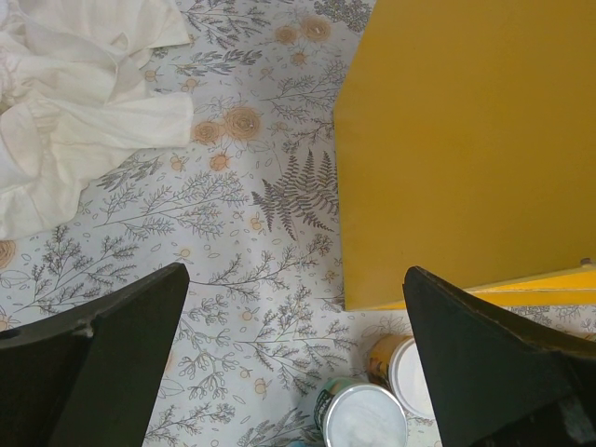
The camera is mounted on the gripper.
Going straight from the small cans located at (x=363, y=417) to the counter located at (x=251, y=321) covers 13.6cm.
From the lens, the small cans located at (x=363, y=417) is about 28.6cm away.
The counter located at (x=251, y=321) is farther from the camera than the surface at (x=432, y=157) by 15.8cm.
